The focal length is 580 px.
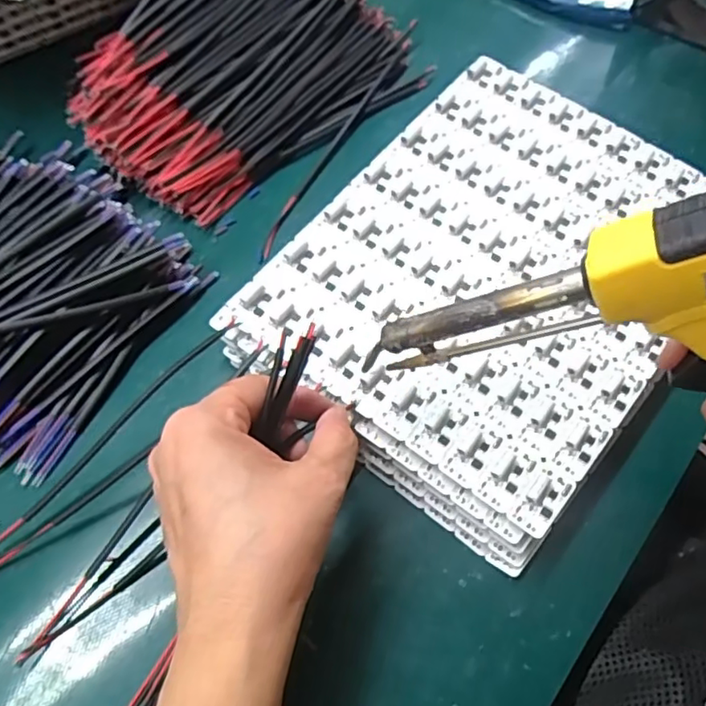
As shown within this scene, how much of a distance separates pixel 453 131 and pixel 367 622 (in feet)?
0.941

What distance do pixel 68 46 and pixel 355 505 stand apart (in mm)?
396

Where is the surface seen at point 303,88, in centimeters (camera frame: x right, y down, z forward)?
(-2.9, -16.3, 42.4)

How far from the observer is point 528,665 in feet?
0.815

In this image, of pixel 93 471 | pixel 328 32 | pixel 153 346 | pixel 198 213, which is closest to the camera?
pixel 93 471

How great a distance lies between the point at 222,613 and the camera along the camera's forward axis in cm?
18.2

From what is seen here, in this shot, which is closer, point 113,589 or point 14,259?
point 113,589

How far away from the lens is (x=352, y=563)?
27.5 centimetres

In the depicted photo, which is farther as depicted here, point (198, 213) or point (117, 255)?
point (198, 213)

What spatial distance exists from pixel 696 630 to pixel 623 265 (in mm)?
216

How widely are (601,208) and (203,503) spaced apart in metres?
0.273

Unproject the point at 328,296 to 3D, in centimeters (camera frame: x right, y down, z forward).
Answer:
(-1.1, -2.5, 31.8)

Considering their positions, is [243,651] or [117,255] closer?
[243,651]

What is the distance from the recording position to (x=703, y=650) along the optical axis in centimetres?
26.1

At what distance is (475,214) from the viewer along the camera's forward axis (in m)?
0.343

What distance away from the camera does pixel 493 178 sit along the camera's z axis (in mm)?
357

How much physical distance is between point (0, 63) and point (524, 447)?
43.7 centimetres

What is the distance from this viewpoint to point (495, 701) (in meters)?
0.241

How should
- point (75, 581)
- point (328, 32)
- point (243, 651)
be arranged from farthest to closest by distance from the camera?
point (328, 32) > point (75, 581) > point (243, 651)

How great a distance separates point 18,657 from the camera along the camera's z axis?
0.255 metres

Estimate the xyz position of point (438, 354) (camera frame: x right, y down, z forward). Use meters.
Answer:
(0.038, 0.004, 0.253)

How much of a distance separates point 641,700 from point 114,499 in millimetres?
290

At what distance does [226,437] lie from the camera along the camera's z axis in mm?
216
